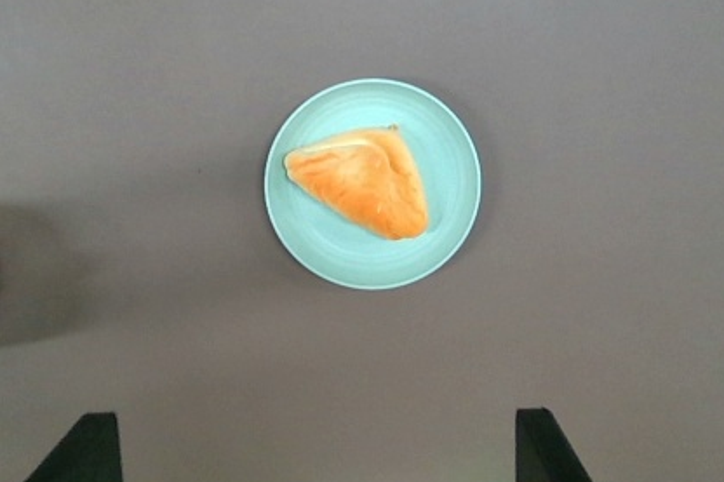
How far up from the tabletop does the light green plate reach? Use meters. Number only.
0.018

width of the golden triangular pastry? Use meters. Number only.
0.090

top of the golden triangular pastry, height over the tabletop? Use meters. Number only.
0.047

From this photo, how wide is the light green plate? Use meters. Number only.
0.200

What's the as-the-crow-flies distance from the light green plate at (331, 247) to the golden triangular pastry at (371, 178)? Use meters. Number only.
0.091

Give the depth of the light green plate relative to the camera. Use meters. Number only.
0.642

